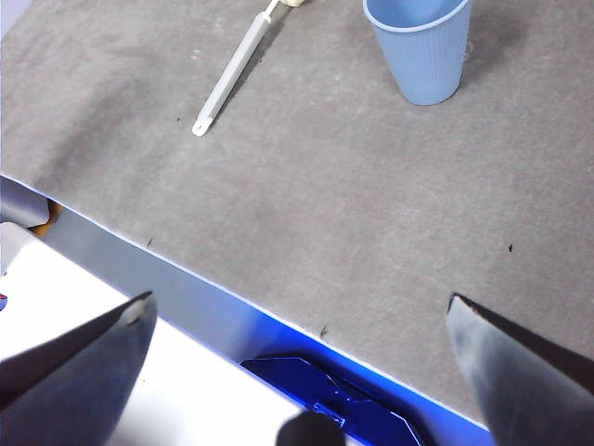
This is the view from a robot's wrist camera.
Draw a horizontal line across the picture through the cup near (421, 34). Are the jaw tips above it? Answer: no
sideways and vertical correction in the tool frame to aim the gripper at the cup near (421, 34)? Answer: right: 3.4 inches; up: 3.5 inches
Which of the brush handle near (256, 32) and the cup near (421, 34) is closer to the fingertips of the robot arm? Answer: the cup
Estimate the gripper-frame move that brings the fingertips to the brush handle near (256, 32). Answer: left: 2.2 inches; up: 4.0 inches; forward: 16.8 inches
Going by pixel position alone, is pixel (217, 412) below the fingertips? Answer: yes
